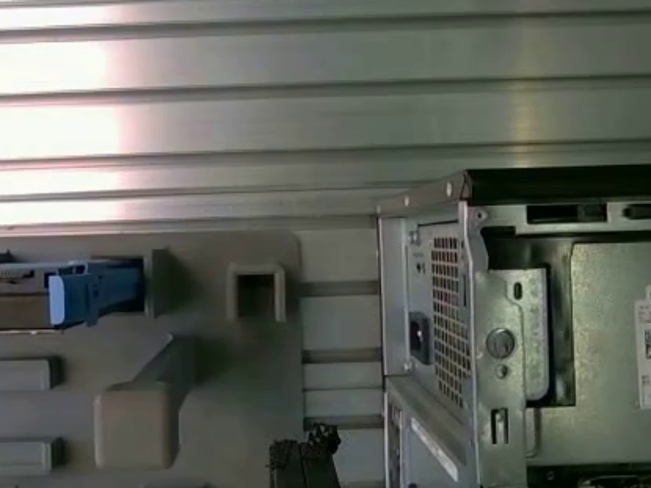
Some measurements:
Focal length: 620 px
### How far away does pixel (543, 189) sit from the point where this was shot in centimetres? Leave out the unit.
20.8

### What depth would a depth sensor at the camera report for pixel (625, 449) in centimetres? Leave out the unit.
22.4

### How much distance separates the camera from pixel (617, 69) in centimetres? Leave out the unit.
39.0

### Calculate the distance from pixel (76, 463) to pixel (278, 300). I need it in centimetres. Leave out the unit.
15.8

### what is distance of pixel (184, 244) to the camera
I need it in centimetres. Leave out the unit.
36.0

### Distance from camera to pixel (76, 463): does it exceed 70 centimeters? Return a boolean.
False

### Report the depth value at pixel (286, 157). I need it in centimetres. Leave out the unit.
37.1

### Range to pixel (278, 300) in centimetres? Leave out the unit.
32.6

